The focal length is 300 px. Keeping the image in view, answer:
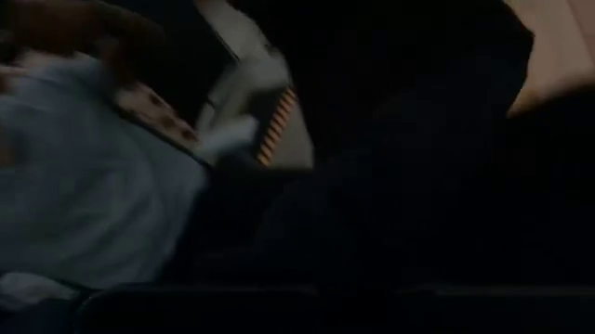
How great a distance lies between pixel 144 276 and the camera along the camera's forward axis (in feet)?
2.294
